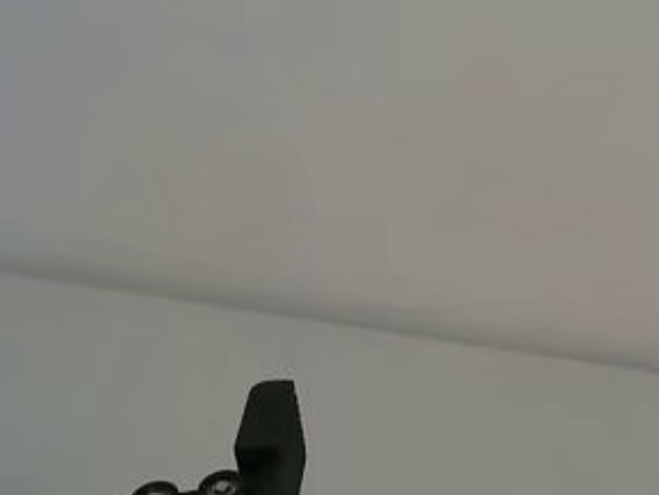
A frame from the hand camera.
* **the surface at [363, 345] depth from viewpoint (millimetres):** 455
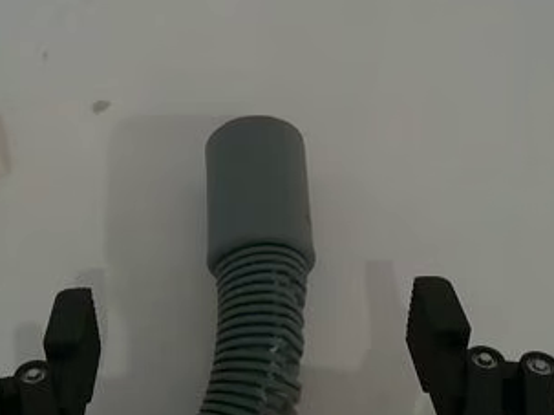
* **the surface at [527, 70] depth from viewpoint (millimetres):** 243
